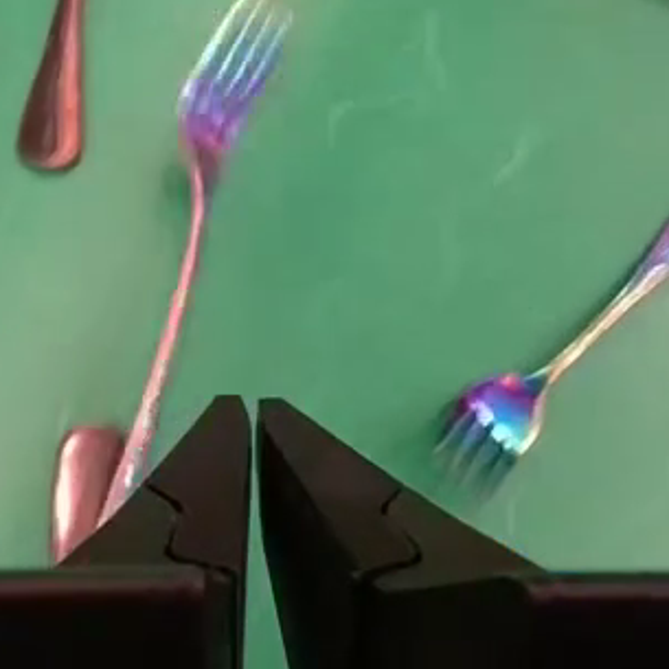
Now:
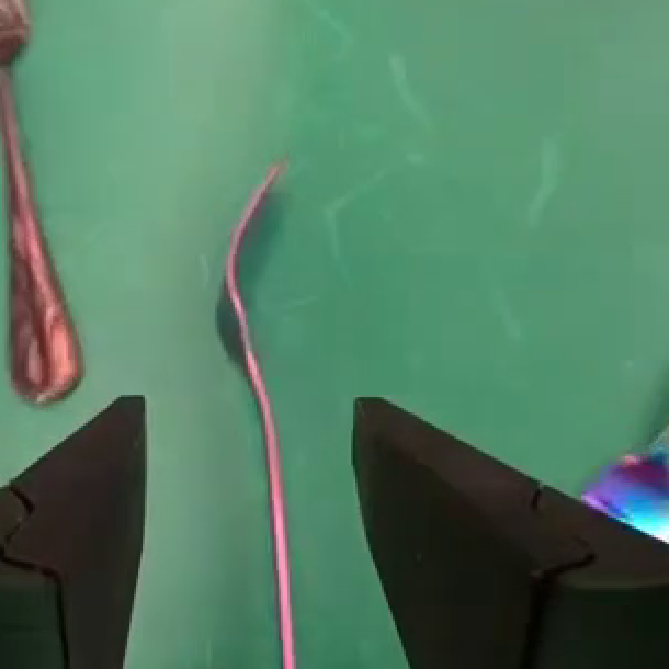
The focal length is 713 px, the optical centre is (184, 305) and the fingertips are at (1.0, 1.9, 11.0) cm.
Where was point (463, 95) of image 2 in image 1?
[477, 66]
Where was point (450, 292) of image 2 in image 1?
[409, 210]
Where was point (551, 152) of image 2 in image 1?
[527, 136]
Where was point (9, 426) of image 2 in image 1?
[2, 180]
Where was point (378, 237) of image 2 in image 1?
[366, 145]
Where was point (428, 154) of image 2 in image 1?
[431, 102]
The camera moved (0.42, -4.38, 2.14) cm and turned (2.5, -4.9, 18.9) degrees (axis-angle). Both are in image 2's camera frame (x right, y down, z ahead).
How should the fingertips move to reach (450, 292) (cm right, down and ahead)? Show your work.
In image 1: (409, 210)
Lens distortion: small
Corrected for the turn = (409, 210) rotated by (-2.5, 4.9, -18.9) degrees = (436, 159)
Shift in y = 159 − 292 = -133 px
Pixels from centre = 159 − 305 = -146 px
Depth = (focal length × move down − pixels from centre × move ahead) / shift = (713 × (-4.38) − (-146) × 2.14) / (-133) = (-3122.94 − (-312.44)) / (-133) = -2810.5 / (-133) = 21.1 cm
Right of the camera = (x − centre x) × depth / focal length = (450 − 184) × 21.1 / 713 = 7.9 cm
Down from the camera = (y − centre y) × depth / focal length = (292 − 305) × 21.1 / 713 = -0.4 cm
Offset = (right, down, depth) − fingertips = (7.9, -0.4, 21.1) − (1.0, 1.9, 11.0) = (6.9, -2.3, 10.1) cm
Between the fingers? no
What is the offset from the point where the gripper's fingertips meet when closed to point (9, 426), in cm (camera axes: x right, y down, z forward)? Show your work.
In image 1: (2, 180)
Lens distortion: small
Corrected for the turn = (2, 180) rotated by (-2.5, 4.9, -18.9) degrees = (41, 268)
Shift in y = 268 − 426 = -158 px
Pixels from centre = 268 − 305 = -37 px
Depth = (focal length × move down − pixels from centre × move ahead) / shift = (713 × (-4.38) − (-37) × 2.14) / (-158) = (-3122.94 − (-79.18)) / (-158) = -3043.76 / (-158) = 19.3 cm
Right of the camera = (x − centre x) × depth / focal length = (9 − 184) × 19.3 / 713 = -4.7 cm
Down from the camera = (y − centre y) × depth / focal length = (426 − 305) × 19.3 / 713 = 3.3 cm
Offset = (right, down, depth) − fingertips = (-4.7, 3.3, 19.3) − (1.0, 1.9, 11.0) = (-5.7, 1.4, 8.3) cm
Between the fingers? no
